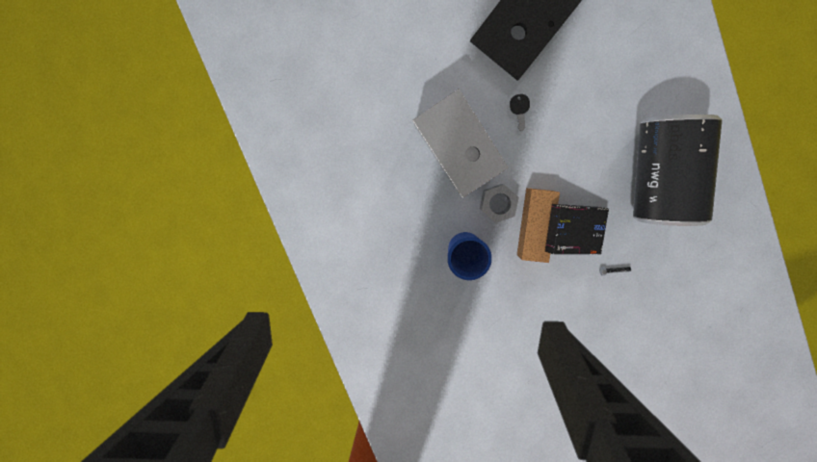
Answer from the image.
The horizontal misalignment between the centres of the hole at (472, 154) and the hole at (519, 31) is 14 cm.
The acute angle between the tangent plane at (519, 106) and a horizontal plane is 0 deg.
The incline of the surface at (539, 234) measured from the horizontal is 0 deg.
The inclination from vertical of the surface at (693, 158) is 84 deg.
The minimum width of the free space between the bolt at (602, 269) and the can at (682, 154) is 6 cm.
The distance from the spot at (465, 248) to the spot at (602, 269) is 16 cm.
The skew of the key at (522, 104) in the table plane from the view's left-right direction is 84 deg.
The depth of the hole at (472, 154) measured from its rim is 1 cm.
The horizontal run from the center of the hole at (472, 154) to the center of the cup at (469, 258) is 11 cm.
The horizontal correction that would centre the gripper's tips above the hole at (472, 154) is 8 cm.
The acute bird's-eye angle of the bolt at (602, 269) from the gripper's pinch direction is 7 deg.
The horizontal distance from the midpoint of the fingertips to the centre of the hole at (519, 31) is 22 cm.
